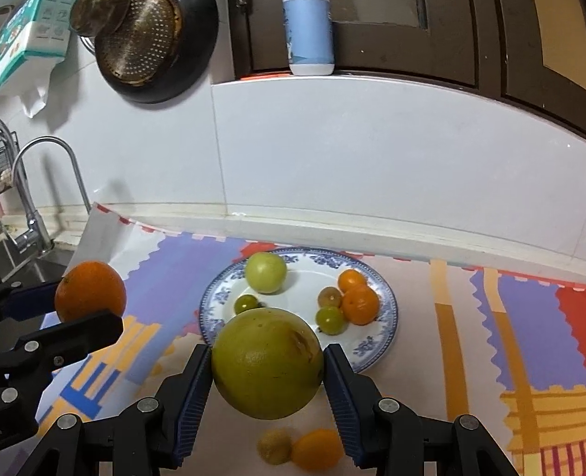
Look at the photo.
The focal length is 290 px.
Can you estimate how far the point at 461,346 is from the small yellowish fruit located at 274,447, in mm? 219 mm.
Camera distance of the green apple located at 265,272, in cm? 31.6 cm.
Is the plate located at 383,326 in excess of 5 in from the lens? Yes.
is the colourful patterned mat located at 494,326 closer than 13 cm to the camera No.
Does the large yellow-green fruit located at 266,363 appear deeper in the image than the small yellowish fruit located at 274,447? No.
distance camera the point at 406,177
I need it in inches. 13.6 in.
